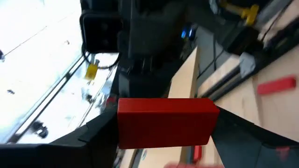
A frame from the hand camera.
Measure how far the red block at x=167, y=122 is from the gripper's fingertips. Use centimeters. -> 2.2
